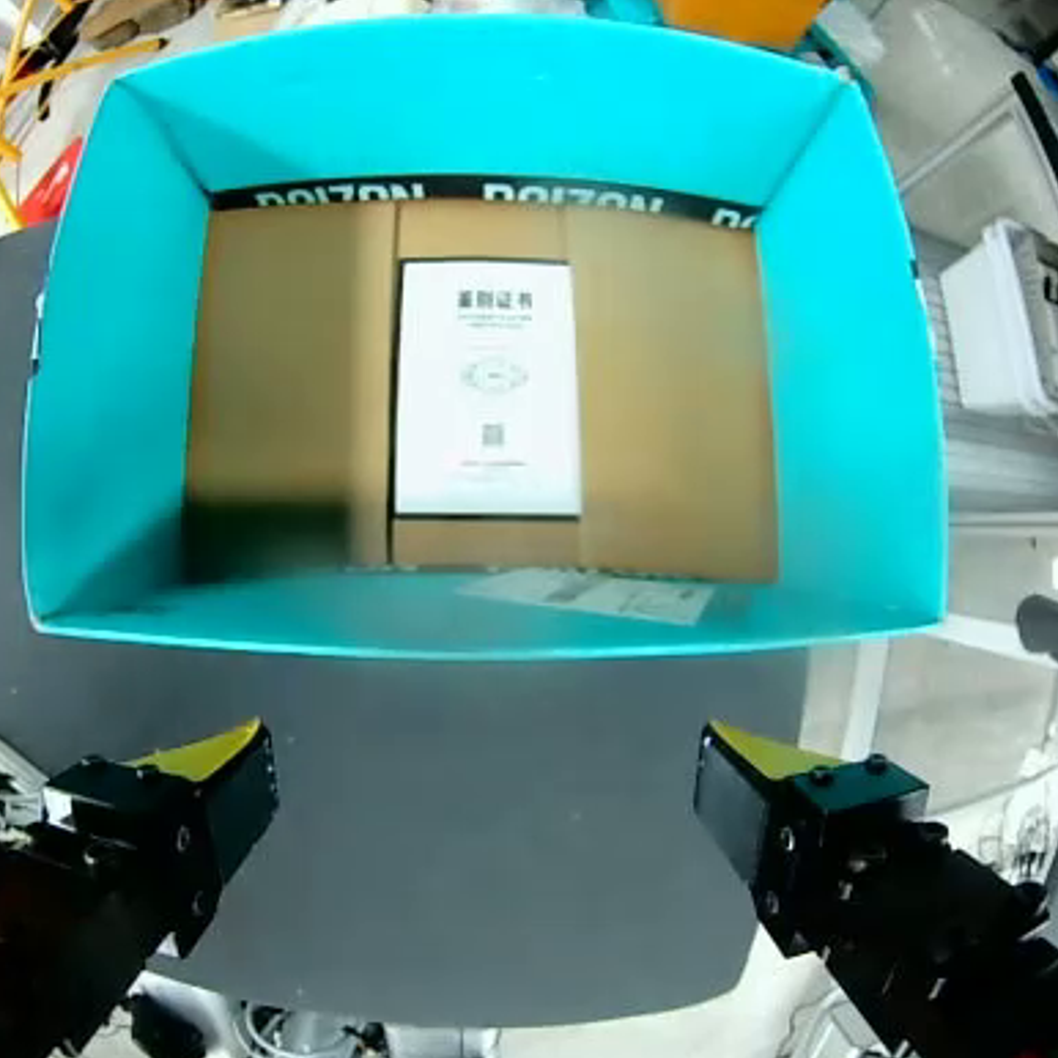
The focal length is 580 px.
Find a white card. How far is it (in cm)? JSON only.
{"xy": [483, 346], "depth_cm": 34.5}
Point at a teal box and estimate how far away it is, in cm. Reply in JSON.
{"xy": [217, 127], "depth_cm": 24.9}
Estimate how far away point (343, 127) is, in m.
0.266
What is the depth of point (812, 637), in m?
0.194
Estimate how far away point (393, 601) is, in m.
0.264
